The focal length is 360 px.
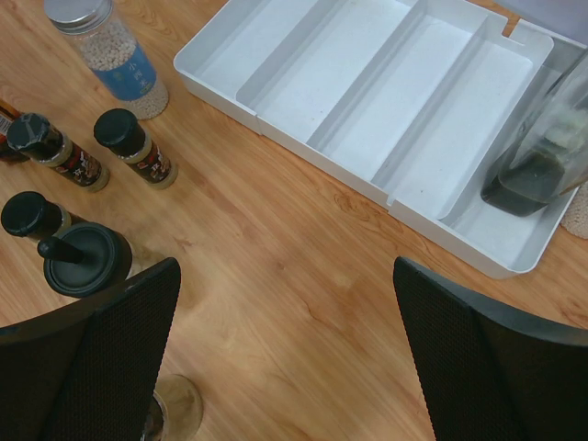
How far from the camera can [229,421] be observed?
33.3cm

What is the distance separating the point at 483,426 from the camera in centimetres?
8.3

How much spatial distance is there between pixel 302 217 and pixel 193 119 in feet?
0.620

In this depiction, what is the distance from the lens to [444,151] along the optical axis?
397 millimetres

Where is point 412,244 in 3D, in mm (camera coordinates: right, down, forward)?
(127, 27, 371)

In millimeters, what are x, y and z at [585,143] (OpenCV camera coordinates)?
(237, -60, 282)

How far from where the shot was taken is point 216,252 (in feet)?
1.271

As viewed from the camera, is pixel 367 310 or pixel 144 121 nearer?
pixel 367 310

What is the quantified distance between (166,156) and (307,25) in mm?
245

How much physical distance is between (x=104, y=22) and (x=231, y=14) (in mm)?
180

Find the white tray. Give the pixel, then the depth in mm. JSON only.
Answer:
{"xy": [367, 111], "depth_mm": 420}

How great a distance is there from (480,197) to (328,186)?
16.3cm

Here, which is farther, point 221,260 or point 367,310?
point 221,260

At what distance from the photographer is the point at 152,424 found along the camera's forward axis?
0.245 meters

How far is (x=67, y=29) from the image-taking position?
318mm

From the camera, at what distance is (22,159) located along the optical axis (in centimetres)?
44.1

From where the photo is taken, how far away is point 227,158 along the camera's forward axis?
42.2cm

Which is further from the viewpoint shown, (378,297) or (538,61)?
(538,61)
